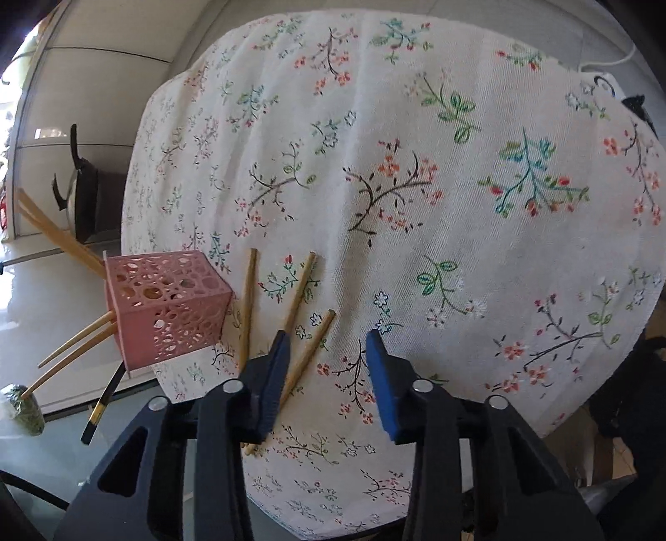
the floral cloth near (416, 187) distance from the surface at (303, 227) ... 7 cm
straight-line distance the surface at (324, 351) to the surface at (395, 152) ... 13 cm
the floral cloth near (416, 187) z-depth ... 12 cm
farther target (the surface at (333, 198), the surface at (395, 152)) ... The surface at (333, 198)
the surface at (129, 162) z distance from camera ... 81 cm
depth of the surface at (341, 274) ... 15 cm
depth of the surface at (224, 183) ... 19 cm
